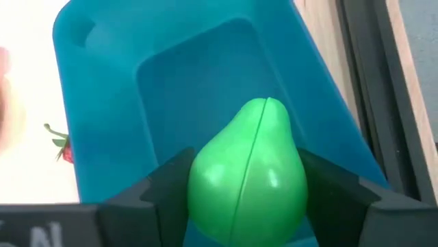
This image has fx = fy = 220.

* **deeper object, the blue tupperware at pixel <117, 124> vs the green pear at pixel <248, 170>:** the blue tupperware
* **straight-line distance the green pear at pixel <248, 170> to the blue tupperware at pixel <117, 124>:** 10.4 cm
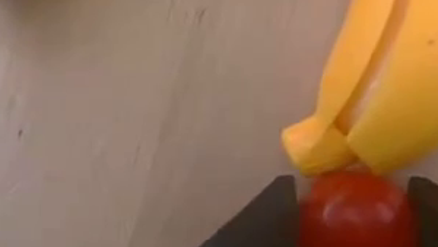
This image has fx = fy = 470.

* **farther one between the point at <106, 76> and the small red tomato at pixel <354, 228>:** the point at <106, 76>
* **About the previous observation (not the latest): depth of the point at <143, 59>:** 18.5 cm
